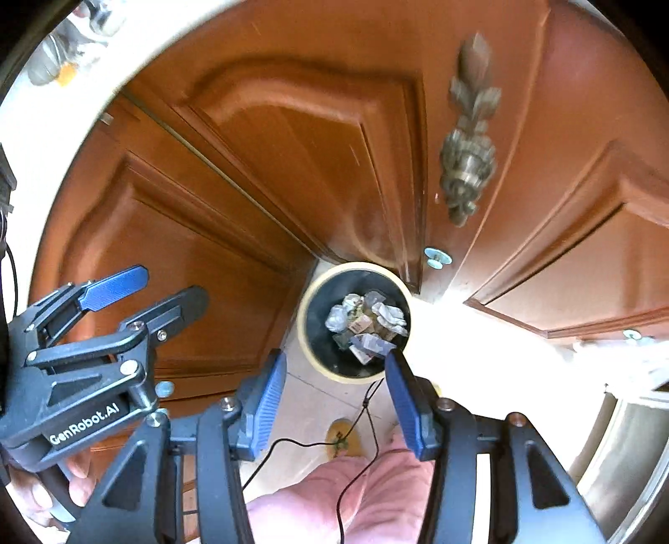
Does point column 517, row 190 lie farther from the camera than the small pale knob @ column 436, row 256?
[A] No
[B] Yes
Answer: A
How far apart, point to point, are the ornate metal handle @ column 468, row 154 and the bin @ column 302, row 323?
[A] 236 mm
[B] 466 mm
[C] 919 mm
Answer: B
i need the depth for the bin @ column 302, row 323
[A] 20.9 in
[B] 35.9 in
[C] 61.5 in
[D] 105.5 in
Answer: A
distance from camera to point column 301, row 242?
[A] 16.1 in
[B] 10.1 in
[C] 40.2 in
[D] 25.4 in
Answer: D
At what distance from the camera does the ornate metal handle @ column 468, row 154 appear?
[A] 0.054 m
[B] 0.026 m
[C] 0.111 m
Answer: C
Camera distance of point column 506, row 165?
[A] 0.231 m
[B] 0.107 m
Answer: B
